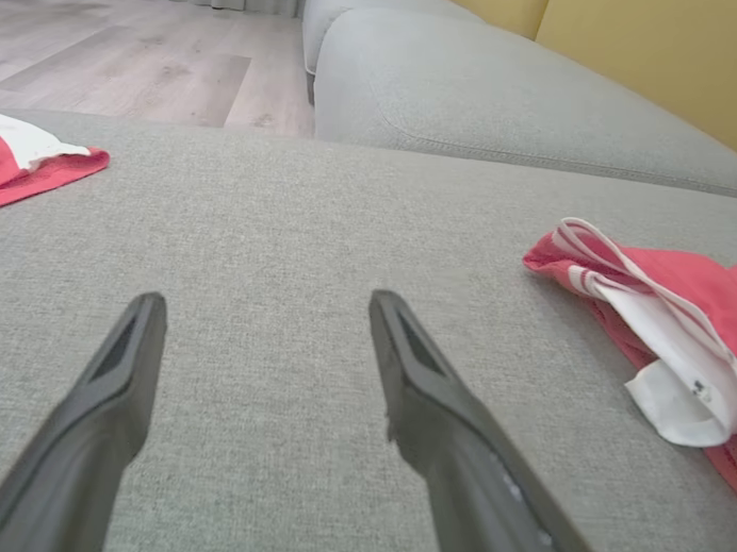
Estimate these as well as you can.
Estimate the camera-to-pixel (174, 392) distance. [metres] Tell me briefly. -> Around 0.184 meters.
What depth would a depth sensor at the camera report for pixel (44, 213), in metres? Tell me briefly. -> Estimated at 0.256 meters.
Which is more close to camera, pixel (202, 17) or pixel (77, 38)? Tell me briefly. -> Pixel (77, 38).
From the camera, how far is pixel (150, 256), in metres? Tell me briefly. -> Depth: 0.243 meters.
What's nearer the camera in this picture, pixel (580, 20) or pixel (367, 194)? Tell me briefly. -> Pixel (367, 194) is the nearer one.
